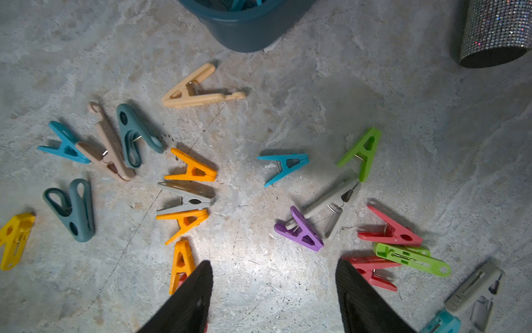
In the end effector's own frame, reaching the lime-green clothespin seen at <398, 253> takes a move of 0.117 metres to the right, 0.056 metres down and 0.057 metres forward.
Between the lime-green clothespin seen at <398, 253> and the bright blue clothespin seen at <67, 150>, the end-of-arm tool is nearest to the lime-green clothespin.
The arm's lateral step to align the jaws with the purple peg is 0.031 metres to the right.
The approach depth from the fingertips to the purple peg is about 0.067 metres.
